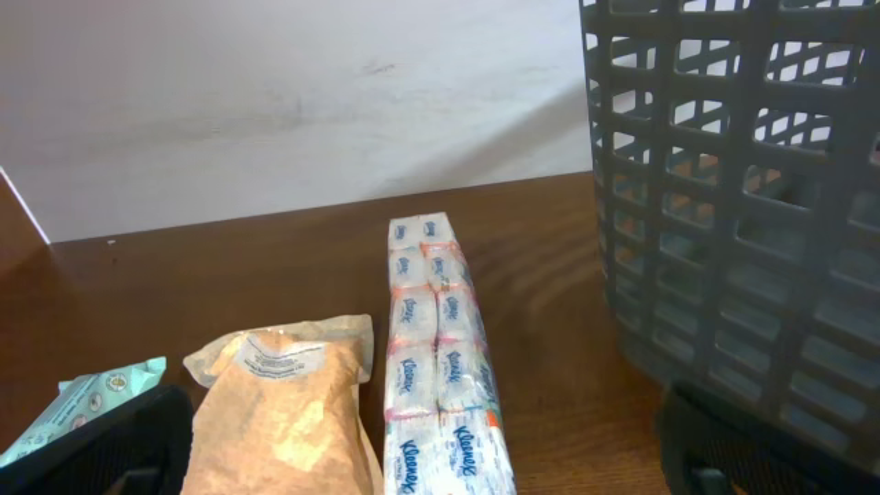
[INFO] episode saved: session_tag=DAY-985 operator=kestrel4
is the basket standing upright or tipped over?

The basket is standing upright.

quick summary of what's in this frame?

A brown tabletop against a white wall holds a teal packet, a tan paper pouch, a pack of Kleenex tissues and a gray plastic basket, with dark gripper fingers at the bottom edges.

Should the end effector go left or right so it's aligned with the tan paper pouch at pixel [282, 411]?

left

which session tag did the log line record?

DAY-985

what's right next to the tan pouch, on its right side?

the Kleenex tissue packs

